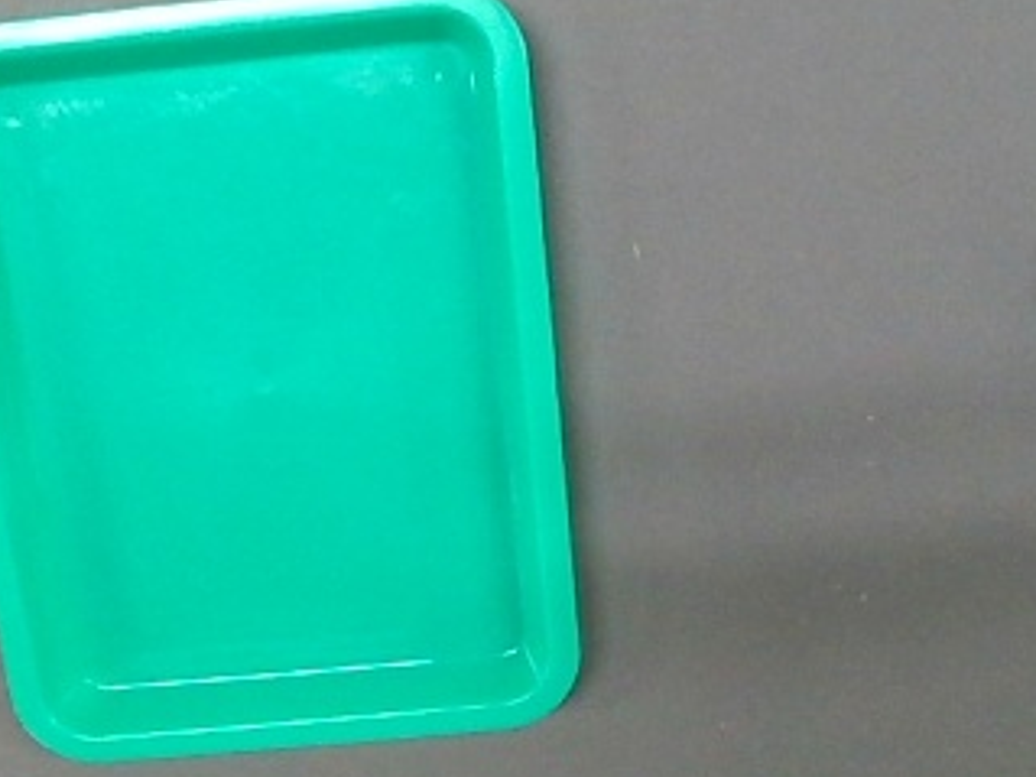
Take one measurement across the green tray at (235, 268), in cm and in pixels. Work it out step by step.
Physical span ≈ 33.1 cm
Edge pixels: (203, 5), (280, 745)
Span in the image = sqrt((280 - 203)^2 + (745 - 5)^2) = 744 px
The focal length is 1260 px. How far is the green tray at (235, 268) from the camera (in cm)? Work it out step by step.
Distance from the camera = focal length * physical span / span in the image = 1260 * 33.1 / 744 = 56.1 cm
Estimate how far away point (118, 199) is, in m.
0.553
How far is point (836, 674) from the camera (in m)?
0.605
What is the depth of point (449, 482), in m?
0.582
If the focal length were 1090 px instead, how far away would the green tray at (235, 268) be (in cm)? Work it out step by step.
Distance from the camera = focal length * physical span / span in the image = 1090 * 33.1 / 744 = 48.5 cm
